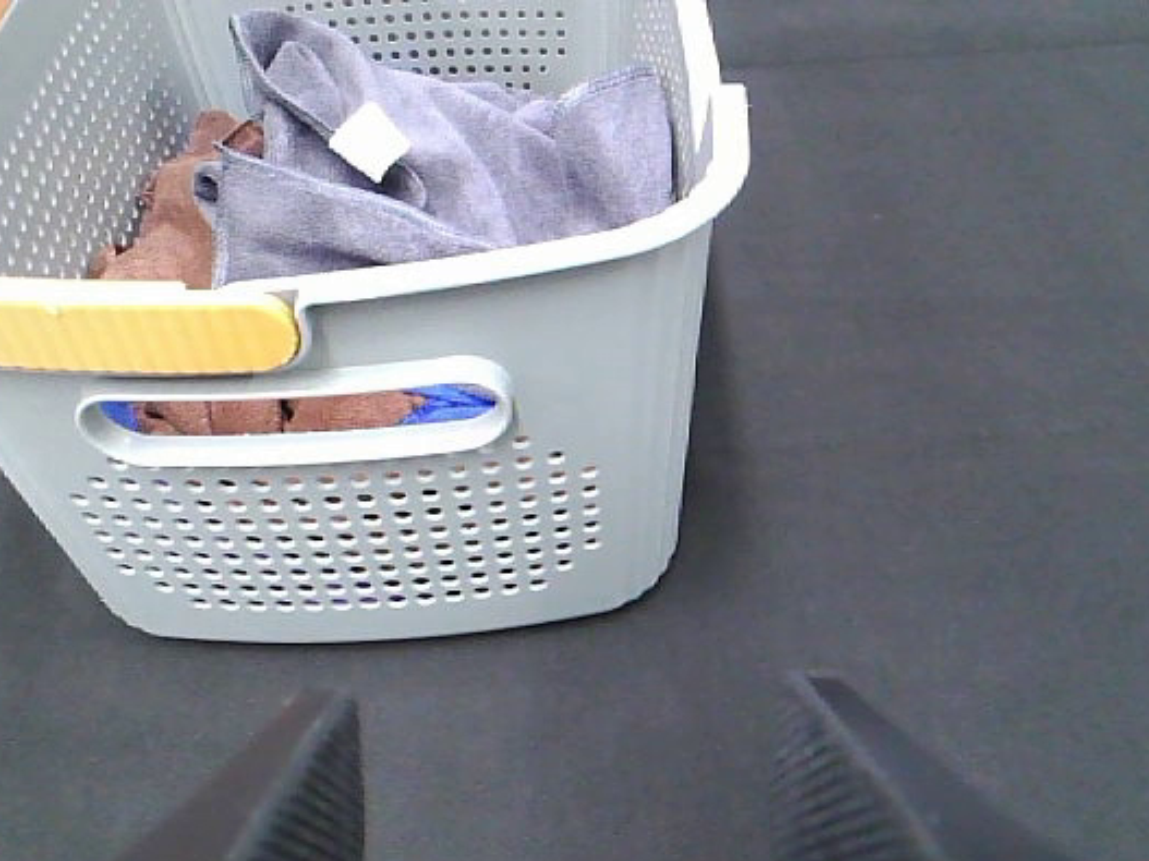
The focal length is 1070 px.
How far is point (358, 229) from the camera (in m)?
0.414
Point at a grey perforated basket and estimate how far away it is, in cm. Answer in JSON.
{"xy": [408, 546], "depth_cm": 35.6}
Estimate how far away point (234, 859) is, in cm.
8.1
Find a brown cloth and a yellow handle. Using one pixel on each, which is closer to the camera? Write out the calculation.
Brown cloth: at (168, 208), depth: about 48.8 cm
Yellow handle: at (81, 330), depth: about 26.7 cm
Compare the depths: 26.7 < 48.8
Closer to the camera: yellow handle
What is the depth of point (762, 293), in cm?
53.2
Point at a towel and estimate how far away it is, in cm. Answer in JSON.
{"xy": [454, 155], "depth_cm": 46.9}
